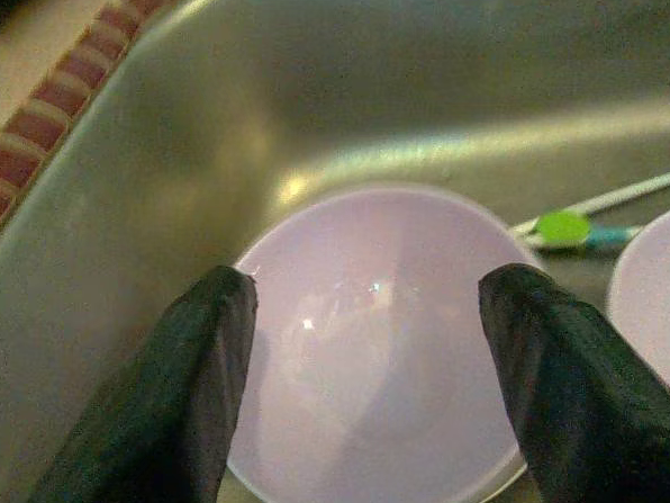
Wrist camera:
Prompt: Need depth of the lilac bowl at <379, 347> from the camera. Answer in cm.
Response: Approximately 19.8 cm.

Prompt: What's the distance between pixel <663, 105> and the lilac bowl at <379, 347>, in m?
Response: roughly 0.187 m

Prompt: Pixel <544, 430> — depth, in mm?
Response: 73 mm from the camera.

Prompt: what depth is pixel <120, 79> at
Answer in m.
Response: Around 0.203 m.

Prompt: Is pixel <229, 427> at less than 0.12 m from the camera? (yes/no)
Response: Yes.

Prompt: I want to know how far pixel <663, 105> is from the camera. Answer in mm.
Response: 225 mm, roughly.

